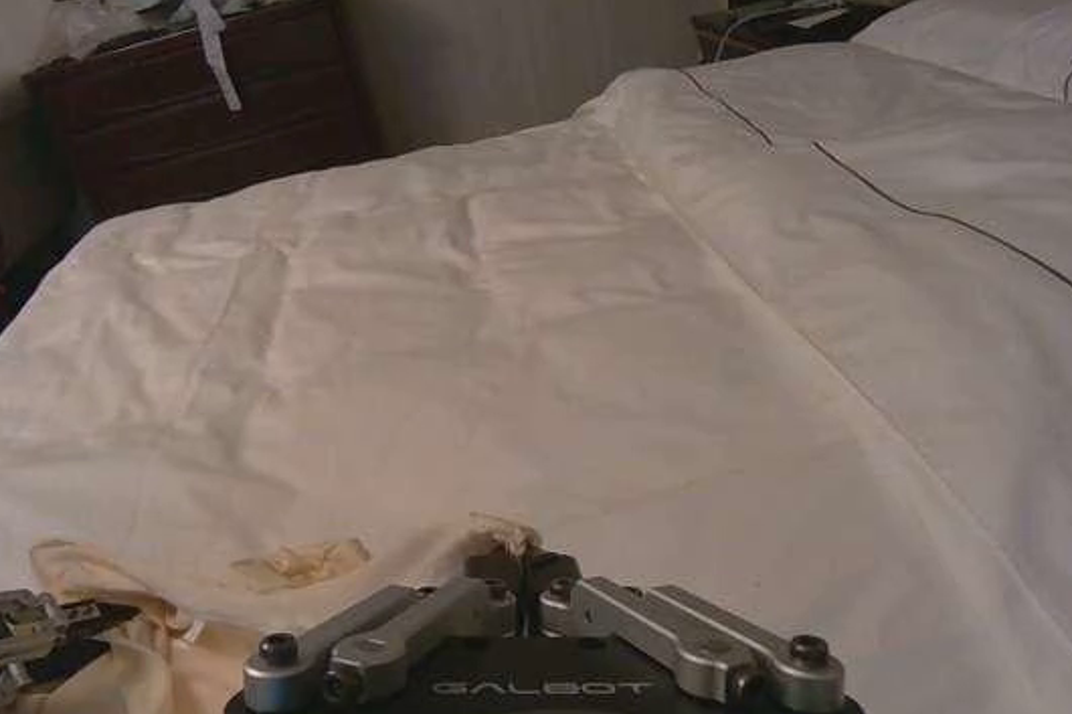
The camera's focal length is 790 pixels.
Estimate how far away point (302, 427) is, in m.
0.80
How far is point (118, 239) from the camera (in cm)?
154.2
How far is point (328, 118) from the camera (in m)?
2.99
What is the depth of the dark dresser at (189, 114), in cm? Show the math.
True span ≈ 114.4 cm
Endpoints: (59, 147), (356, 73)
Apparent span = √((356 − 59)² + (147 − 73)²) = 306 px
Distance from the camera = focal length × true span / apparent span = 790 × 114.4 / 306 = 295.3 cm
